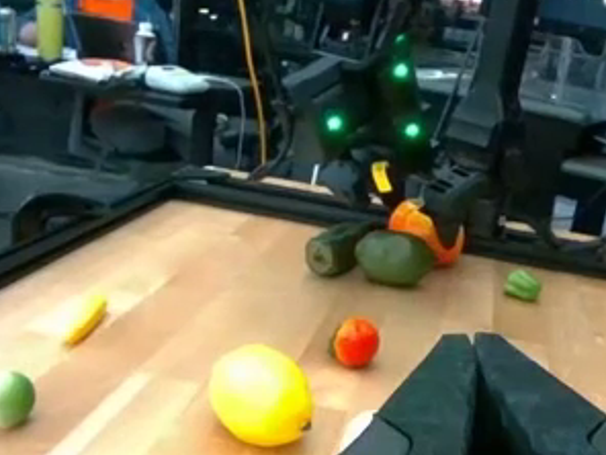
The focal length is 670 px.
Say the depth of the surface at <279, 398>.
approx. 37.4 centimetres
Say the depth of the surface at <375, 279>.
approx. 63.9 centimetres
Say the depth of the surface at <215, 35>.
approx. 346.0 centimetres
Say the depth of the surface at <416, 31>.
approx. 58.1 centimetres
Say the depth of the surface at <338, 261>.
approx. 64.5 centimetres
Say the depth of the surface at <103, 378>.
approx. 44.5 centimetres
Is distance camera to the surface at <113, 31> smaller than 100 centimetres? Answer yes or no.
no
